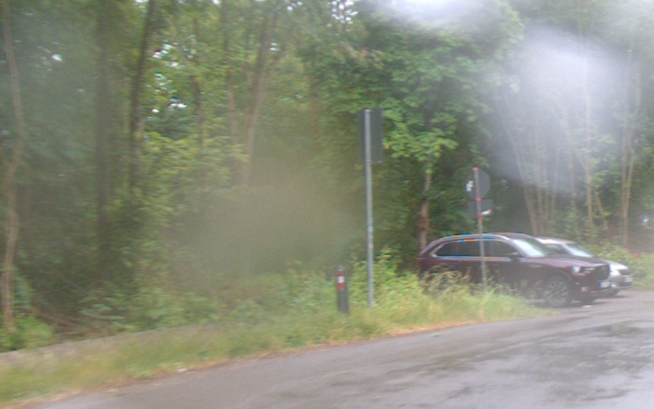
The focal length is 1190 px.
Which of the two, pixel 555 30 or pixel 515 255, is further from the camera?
pixel 555 30

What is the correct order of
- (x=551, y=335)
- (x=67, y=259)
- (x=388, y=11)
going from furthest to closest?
(x=388, y=11) > (x=67, y=259) > (x=551, y=335)

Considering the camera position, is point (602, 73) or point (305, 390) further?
point (602, 73)

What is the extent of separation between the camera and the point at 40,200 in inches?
1182

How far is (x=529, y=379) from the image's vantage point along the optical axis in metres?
11.6

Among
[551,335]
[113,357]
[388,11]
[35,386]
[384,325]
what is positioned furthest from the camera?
[388,11]

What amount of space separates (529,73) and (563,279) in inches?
771

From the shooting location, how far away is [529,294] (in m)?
23.7

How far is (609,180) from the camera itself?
171 ft

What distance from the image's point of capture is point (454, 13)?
44.7 meters

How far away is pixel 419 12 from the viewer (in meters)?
43.4

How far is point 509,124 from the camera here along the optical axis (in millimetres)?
50659

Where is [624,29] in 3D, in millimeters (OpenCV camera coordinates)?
(11699, -6604, 46227)

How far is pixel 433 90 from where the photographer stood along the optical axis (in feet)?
139

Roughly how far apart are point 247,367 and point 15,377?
9.59 feet

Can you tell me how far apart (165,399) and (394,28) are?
3289 centimetres

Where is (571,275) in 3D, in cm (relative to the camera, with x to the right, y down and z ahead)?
(577, 159, 2778)

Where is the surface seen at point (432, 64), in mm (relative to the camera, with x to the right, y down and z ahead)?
(3734, -4726, 42135)

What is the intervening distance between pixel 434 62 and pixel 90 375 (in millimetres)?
30836

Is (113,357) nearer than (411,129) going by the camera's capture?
Yes

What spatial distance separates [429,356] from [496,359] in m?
0.98

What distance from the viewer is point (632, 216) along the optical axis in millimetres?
50730

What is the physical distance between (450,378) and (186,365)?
3.26 m
